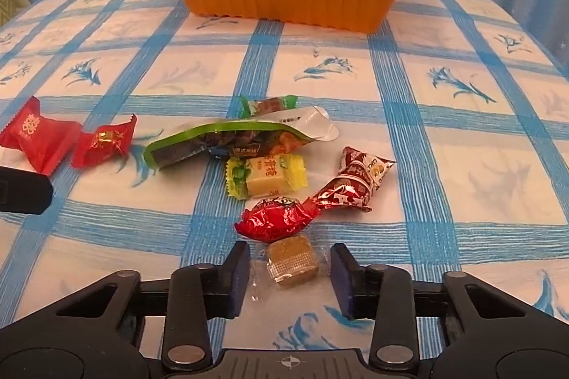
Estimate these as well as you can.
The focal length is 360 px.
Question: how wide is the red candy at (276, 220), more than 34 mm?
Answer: No.

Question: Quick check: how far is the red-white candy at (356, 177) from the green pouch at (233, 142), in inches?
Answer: Around 2.9 in.

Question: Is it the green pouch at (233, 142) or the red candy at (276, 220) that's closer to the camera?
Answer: The red candy.

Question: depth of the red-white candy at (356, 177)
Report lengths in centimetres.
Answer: Around 18.8 cm.

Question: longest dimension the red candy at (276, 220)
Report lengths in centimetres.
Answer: Around 4.1 cm.

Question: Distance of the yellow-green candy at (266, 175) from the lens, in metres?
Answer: Around 0.194 m.

